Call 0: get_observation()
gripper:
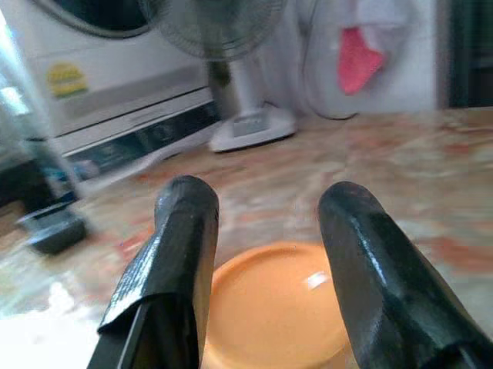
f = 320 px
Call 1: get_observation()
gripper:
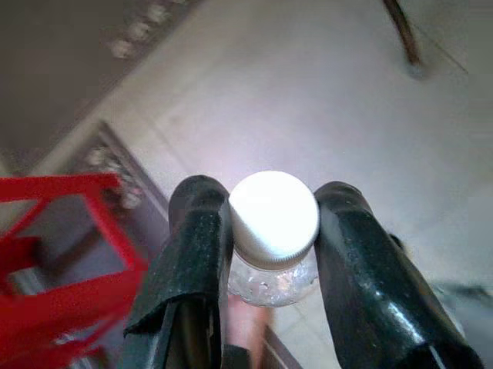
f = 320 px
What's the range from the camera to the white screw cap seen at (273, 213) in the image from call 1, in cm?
8.7
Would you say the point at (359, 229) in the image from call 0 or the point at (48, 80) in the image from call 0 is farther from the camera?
point at (48, 80) in the image from call 0
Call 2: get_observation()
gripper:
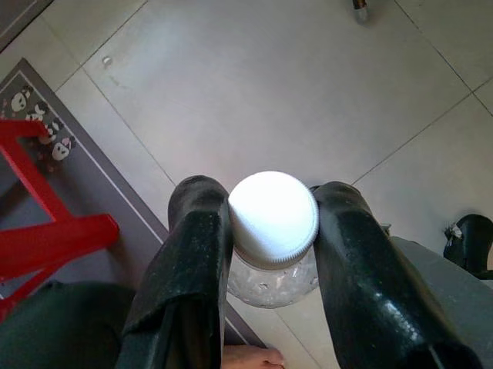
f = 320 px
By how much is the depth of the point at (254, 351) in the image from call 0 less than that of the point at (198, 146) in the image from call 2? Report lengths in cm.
49.7
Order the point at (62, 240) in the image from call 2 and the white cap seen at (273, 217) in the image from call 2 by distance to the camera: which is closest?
white cap seen at (273, 217) in the image from call 2
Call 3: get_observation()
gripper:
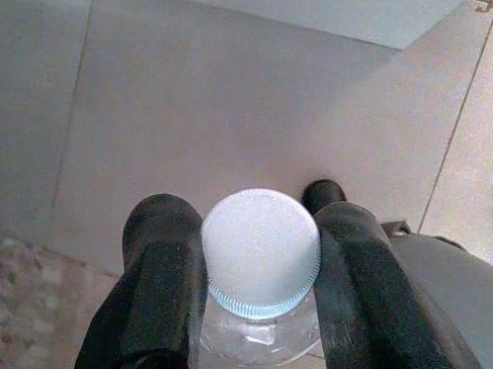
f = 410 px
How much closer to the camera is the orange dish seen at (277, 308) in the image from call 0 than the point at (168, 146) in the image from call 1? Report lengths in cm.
57.0
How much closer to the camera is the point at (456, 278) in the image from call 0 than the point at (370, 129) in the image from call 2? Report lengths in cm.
35.7
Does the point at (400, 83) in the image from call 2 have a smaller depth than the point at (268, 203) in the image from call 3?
No
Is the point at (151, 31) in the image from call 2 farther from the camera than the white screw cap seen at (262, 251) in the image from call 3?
Yes
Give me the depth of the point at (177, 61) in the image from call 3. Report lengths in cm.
62.3
